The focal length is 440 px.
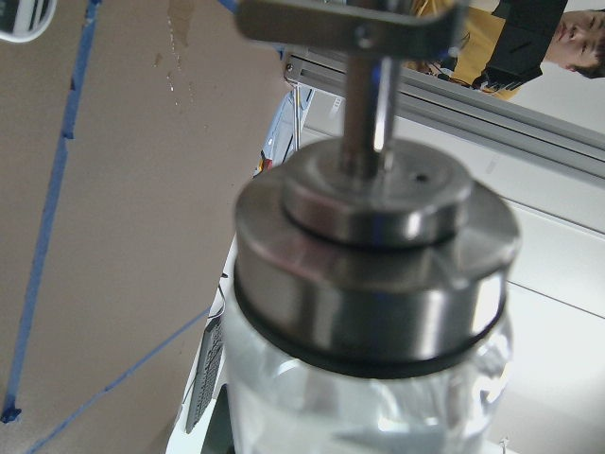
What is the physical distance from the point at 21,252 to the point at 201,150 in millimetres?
225

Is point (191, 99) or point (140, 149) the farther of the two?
point (191, 99)

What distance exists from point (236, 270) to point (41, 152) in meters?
0.132

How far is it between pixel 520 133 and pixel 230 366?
0.484 meters

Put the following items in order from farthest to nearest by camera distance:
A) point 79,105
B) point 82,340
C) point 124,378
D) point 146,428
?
point 146,428 → point 124,378 → point 82,340 → point 79,105

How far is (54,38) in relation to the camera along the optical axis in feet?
0.752

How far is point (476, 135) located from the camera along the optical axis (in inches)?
22.26

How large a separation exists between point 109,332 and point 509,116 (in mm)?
525

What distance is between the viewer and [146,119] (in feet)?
1.109

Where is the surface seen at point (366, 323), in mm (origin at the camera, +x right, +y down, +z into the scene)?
(28, 43, 194)

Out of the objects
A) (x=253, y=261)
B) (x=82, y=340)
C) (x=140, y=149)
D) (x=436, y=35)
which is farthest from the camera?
(x=82, y=340)

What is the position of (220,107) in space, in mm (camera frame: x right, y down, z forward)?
(-88, -125, 461)

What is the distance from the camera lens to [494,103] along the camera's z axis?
559mm

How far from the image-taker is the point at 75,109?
0.862 ft

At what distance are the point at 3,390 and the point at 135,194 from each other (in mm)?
167

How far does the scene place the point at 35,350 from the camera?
12.36 inches

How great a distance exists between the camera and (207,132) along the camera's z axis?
0.454 meters

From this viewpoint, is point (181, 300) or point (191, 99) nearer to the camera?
point (191, 99)

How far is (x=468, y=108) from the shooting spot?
0.562 metres

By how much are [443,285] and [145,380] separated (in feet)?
1.542

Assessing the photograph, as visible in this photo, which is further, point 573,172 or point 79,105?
point 573,172

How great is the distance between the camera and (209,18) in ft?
1.224

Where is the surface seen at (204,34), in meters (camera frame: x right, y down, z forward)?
(-0.085, -0.164, 0.375)
